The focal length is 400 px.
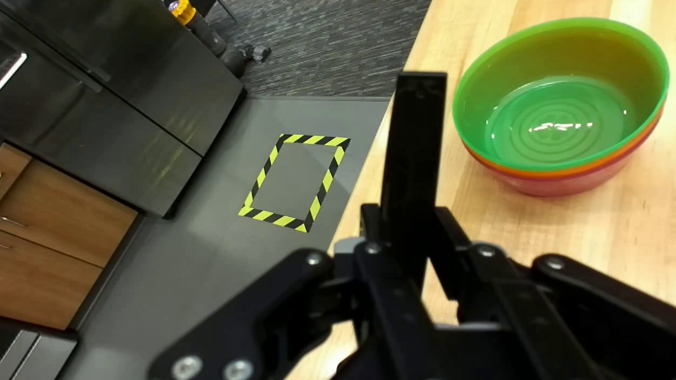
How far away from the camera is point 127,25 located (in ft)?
6.391

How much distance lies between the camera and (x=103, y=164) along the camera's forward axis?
6.626 feet

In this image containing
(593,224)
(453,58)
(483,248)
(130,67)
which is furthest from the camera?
(130,67)

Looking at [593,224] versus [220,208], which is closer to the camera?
[593,224]

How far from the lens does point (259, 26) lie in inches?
123.67

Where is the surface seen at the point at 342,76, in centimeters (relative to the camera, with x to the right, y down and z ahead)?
(2.6, -64.3, 225.0)

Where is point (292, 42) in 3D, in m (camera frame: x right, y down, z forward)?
(-0.311, -1.018, 2.740)

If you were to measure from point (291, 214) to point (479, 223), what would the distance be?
162.0cm

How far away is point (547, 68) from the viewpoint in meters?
0.307

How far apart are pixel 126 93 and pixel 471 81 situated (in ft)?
6.882

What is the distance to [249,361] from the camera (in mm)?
82

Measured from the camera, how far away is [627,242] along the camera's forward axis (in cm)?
24.9

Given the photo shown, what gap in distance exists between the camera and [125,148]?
2.081m

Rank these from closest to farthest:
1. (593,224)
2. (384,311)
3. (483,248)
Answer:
(384,311), (483,248), (593,224)

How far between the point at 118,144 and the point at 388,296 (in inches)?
89.74

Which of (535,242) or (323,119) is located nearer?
(535,242)

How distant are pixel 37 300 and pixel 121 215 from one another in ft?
1.906

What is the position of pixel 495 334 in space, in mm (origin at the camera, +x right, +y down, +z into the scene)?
(36, 34, 92)

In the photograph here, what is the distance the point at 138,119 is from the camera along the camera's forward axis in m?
2.090

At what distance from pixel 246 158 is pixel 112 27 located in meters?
0.909

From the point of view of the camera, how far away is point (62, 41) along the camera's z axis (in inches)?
68.74

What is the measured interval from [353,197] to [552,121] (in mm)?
180

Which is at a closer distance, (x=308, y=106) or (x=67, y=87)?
(x=67, y=87)
